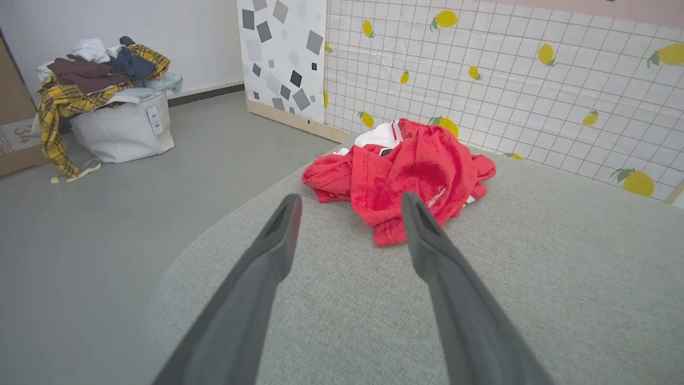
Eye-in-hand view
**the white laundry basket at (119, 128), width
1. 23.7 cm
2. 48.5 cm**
1

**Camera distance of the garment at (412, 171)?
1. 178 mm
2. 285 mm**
2

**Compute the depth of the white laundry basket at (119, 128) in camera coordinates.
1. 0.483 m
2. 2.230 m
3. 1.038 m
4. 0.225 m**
3

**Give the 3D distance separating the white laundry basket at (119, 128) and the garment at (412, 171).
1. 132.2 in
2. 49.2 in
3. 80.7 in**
2

